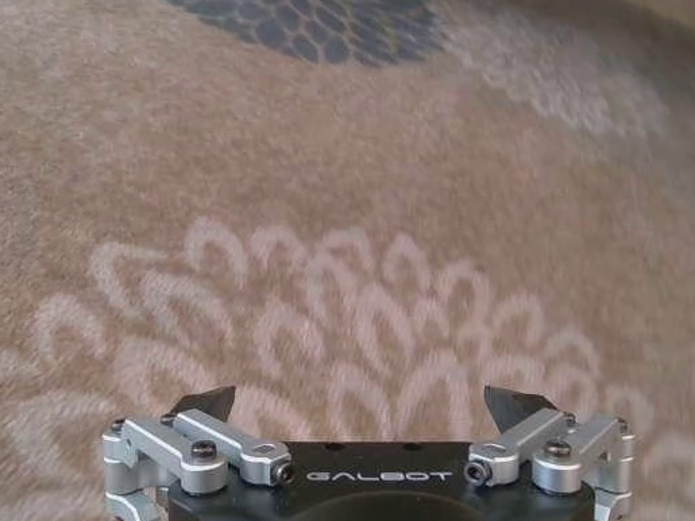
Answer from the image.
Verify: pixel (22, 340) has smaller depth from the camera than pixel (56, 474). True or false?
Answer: False
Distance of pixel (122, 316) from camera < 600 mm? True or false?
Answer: True
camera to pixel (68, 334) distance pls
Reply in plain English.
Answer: Close to 286 mm.
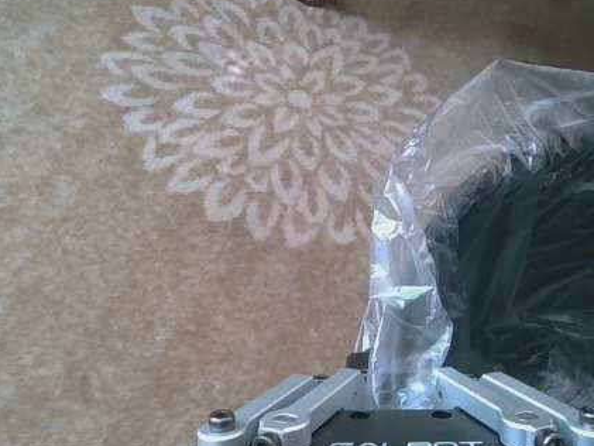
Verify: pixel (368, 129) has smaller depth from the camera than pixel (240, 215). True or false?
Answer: False
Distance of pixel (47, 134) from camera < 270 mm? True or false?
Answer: False
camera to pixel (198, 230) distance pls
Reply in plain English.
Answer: Close to 580 mm.
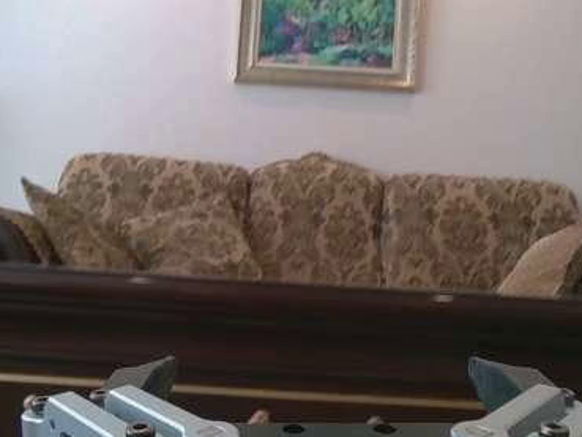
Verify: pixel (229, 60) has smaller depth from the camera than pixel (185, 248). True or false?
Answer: False
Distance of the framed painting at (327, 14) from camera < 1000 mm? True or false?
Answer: False
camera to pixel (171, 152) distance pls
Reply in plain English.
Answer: Close to 2793 mm.
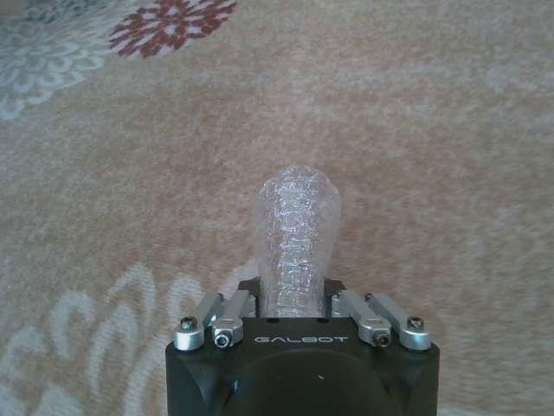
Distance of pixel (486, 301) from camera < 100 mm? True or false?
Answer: False
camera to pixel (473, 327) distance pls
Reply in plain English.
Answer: Close to 201 mm.
